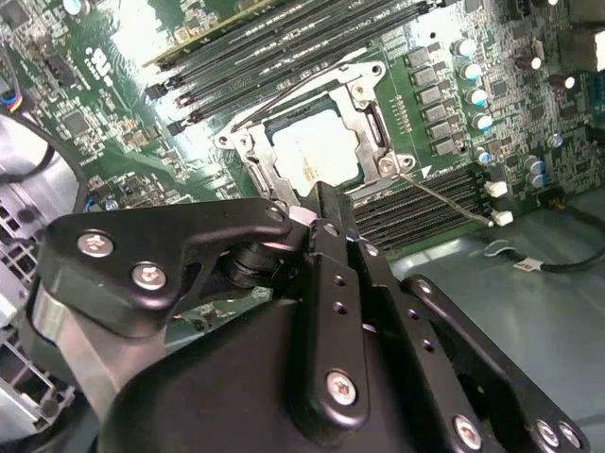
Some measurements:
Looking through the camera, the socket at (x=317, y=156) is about 0.217 m away.
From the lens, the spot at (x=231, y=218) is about 0.100 m away.
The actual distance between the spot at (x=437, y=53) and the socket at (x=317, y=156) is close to 0.084 m.
